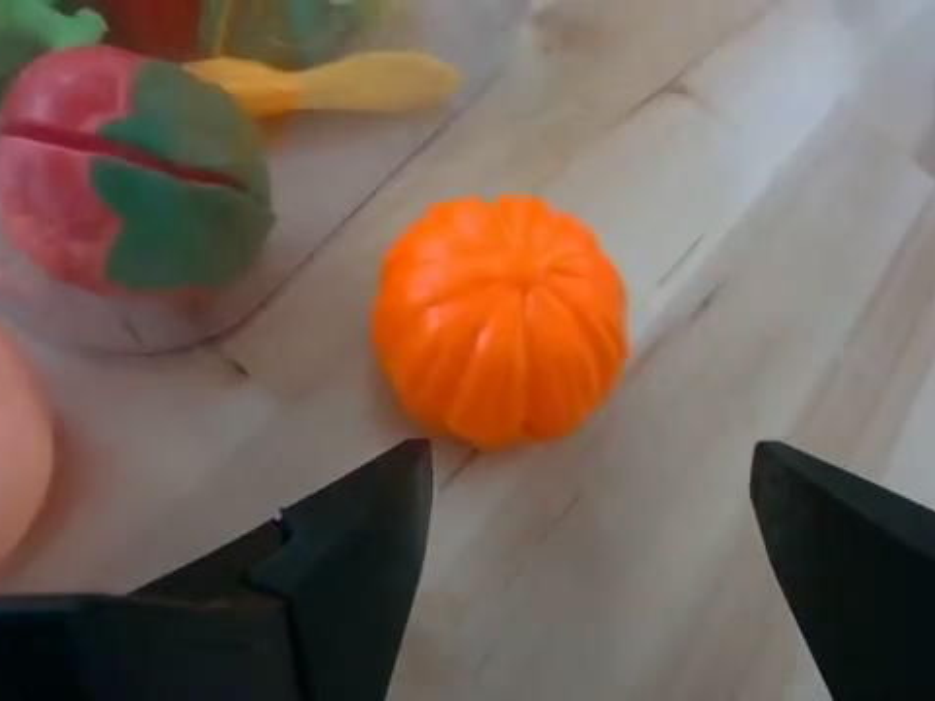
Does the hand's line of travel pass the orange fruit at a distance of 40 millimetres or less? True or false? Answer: true
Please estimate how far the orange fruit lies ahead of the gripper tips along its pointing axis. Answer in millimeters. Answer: 11
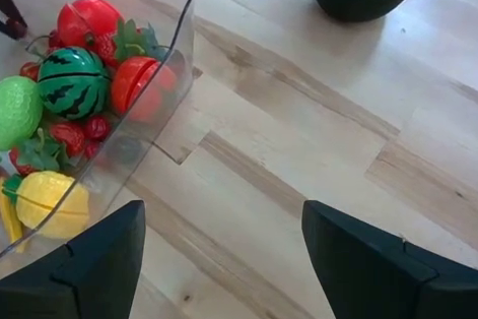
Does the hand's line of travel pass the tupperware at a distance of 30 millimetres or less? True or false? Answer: false
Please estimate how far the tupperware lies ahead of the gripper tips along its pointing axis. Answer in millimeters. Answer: 149
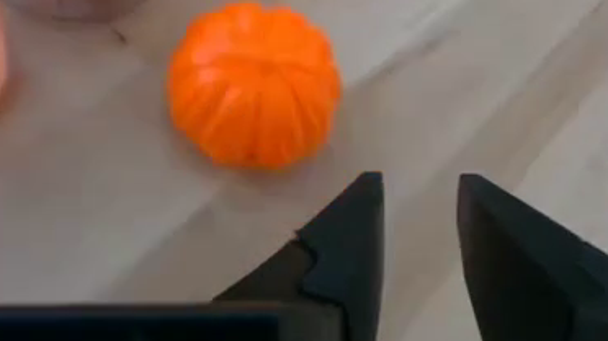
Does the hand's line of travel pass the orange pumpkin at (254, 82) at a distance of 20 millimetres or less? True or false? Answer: false
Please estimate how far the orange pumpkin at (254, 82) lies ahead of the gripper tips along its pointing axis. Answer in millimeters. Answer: 44
